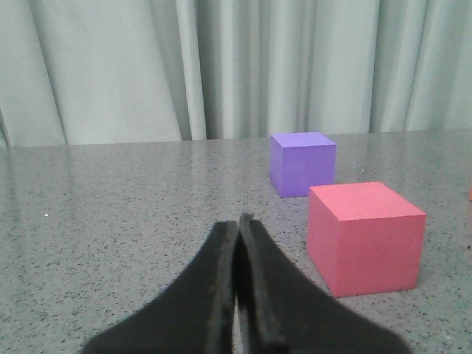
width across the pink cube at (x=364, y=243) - 86 mm
